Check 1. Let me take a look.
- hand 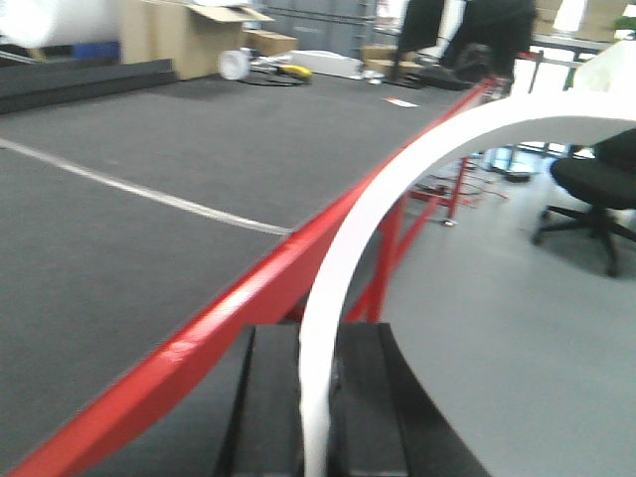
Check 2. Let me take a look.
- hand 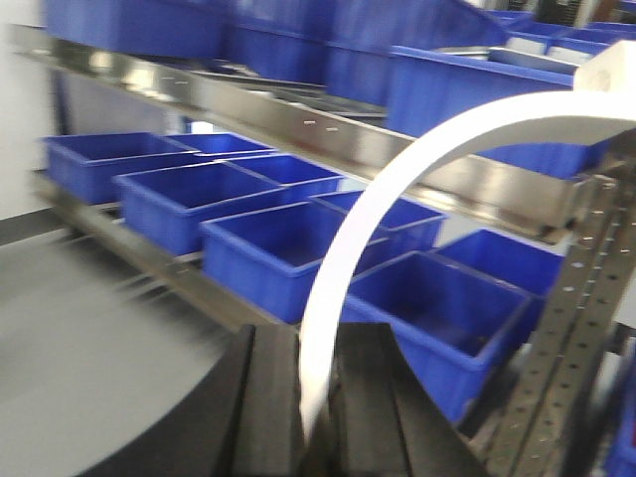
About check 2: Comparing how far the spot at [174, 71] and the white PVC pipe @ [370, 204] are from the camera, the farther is the spot at [174, 71].
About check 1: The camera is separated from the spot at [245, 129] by 4 ft.
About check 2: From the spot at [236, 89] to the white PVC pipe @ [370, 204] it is 4 ft.
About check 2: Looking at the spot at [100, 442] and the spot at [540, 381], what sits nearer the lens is the spot at [540, 381].
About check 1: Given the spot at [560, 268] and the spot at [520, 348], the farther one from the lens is the spot at [560, 268].
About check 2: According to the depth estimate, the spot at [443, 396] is 3 ft from the camera.
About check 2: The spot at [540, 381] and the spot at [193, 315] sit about 4 ft from each other.
